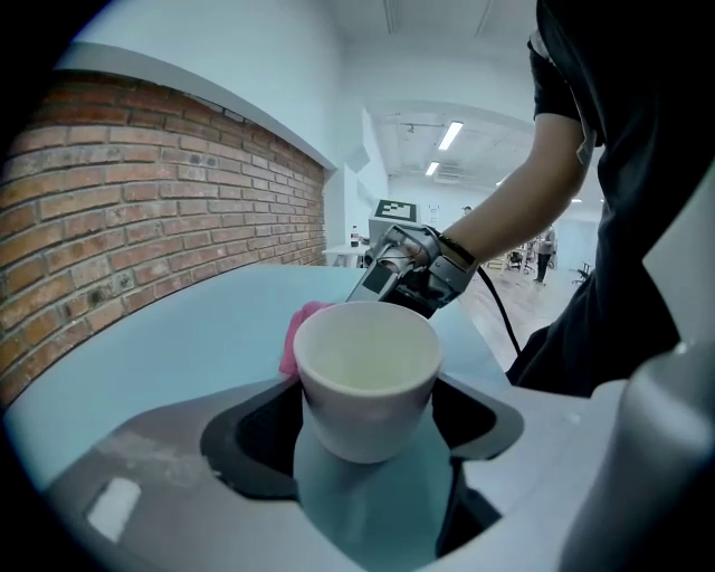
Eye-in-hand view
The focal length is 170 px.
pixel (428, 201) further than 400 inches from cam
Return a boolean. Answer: False
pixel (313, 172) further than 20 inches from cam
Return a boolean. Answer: True
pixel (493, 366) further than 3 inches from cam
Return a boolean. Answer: True
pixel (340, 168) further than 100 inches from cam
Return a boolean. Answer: False
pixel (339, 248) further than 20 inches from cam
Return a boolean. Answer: True
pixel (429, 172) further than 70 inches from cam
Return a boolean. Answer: True
